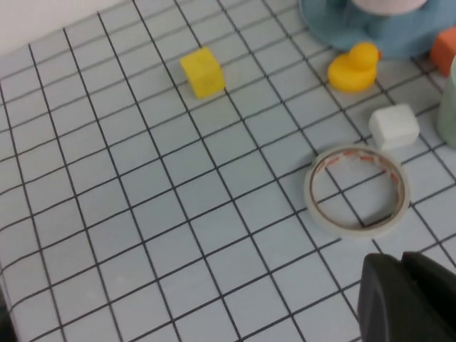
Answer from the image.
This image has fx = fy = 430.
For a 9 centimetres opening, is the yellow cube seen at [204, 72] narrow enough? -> yes
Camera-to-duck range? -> about 44.4 centimetres
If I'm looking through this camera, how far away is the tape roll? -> about 40.6 centimetres
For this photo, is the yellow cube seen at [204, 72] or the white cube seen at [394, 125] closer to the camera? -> the white cube
